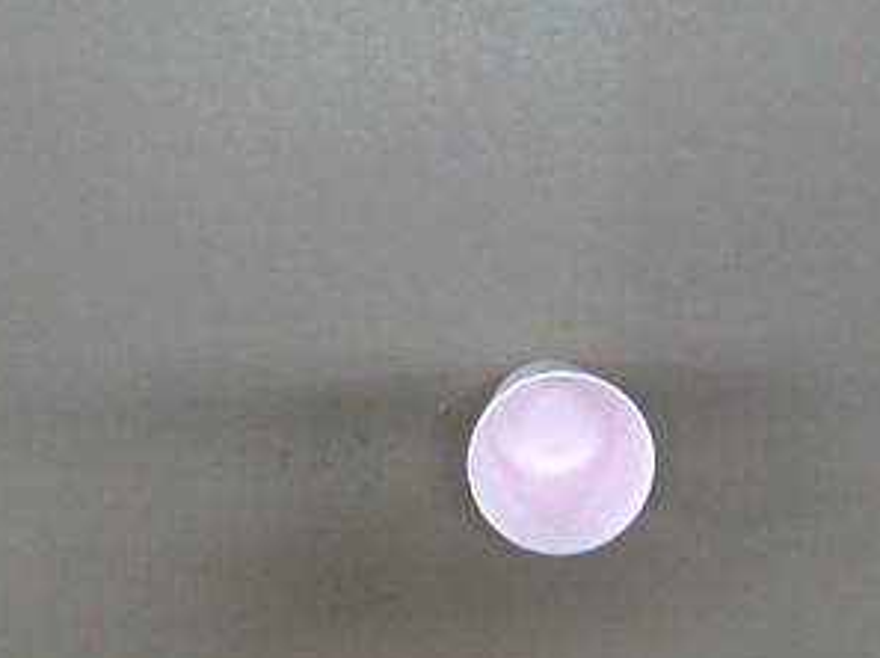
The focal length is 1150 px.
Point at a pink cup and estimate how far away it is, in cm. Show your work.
Position in the image: (564, 443)
Endpoints: (479, 421), (643, 503)
Size in pixels = √((643 - 479)² + (503 - 421)²) = 183 px
Real size ≈ 8.3 cm
Depth = focal length · real size / size in pixels = 1150 · 8.3 / 183 = 52.2 cm
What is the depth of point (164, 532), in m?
0.558
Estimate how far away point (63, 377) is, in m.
0.540
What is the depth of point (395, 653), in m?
0.572
